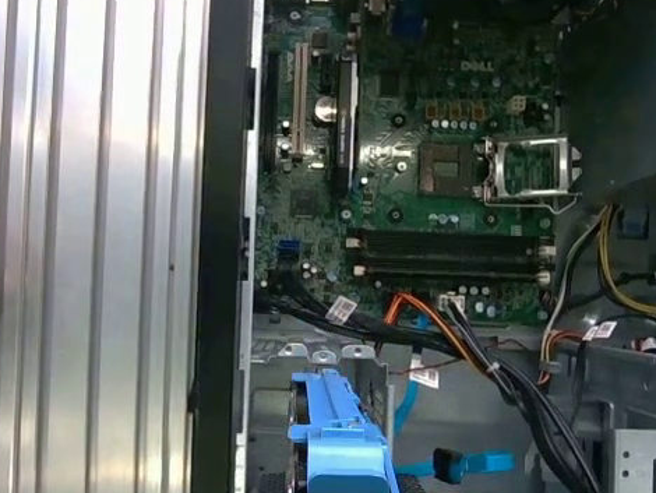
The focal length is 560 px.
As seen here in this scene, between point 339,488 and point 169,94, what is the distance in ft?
1.331

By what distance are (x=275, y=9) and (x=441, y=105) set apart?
0.495 feet

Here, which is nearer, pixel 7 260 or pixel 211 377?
pixel 211 377

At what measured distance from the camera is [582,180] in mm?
421

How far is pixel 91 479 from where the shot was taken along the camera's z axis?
16.63 inches

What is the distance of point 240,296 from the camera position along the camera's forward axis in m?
0.273

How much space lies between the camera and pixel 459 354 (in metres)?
0.381

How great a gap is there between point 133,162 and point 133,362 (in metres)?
0.162

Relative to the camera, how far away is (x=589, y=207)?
444 mm

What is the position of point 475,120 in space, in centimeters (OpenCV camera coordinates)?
(11.4, -9.7, 44.6)

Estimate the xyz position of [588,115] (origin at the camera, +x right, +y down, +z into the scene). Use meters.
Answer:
(0.190, -0.095, 0.421)

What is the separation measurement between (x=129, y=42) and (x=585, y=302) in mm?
424

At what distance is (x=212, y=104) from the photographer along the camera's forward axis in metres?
0.276

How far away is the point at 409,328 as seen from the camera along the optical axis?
1.255 ft

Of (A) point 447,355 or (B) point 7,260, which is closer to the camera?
(A) point 447,355

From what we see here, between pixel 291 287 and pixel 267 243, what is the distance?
59 millimetres

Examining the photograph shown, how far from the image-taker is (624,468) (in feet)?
0.935

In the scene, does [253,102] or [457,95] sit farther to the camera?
[457,95]

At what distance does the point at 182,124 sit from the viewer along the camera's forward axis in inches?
17.85

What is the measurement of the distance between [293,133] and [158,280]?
158 millimetres

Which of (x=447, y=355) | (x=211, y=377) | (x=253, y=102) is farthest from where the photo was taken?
(x=447, y=355)

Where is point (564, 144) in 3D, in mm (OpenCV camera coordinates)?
(176, -75, 427)

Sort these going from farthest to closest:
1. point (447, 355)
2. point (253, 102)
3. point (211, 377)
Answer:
point (447, 355), point (253, 102), point (211, 377)
